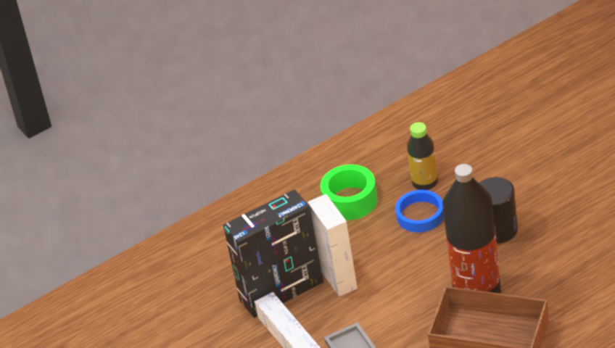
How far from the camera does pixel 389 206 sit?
4.27 metres

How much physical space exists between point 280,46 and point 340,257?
1804 mm

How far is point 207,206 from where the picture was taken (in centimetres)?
433.8

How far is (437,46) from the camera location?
569.9cm

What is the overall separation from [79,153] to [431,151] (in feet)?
5.14

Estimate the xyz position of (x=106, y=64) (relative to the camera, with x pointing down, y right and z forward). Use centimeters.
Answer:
(-28.7, -52.8, 582.0)

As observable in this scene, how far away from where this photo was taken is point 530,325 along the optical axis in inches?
157.33

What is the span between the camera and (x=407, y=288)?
161.69 inches

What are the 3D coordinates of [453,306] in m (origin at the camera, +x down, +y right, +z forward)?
(0.242, 0.267, 4.049)

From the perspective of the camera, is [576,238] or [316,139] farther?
[316,139]

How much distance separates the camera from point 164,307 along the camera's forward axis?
4.15m

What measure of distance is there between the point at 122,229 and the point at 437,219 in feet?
4.41

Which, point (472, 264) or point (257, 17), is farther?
point (257, 17)

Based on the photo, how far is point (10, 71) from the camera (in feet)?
18.00

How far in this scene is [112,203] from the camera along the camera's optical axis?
5427 mm

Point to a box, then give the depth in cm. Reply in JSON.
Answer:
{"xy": [274, 251], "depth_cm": 402.8}

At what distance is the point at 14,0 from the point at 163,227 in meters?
0.66

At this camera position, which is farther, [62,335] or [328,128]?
[328,128]
